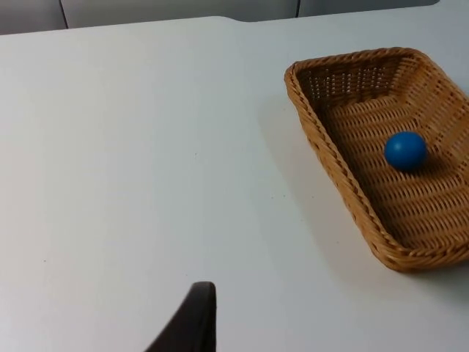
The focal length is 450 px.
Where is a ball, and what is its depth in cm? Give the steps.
Position in the image: (404, 150)
Edges: (391, 165), (420, 136)
Size in pixels = √((420 − 391)² + (165 − 136)²) = 41 px
True size ≈ 4.4 cm
Distance from the camera = focal length × true size / size in pixels = 450 × 4.4 / 41 = 48.3 cm
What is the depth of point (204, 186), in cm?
51.3
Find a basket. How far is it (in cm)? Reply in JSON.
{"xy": [381, 147], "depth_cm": 55.0}
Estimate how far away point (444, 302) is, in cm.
42.8
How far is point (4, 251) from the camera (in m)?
0.449
